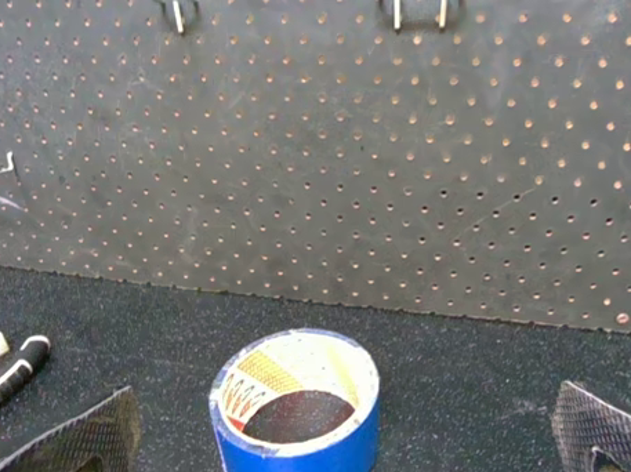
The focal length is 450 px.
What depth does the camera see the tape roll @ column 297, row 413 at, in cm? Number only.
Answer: 28.2
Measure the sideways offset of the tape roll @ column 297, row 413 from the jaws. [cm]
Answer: 4.0 left
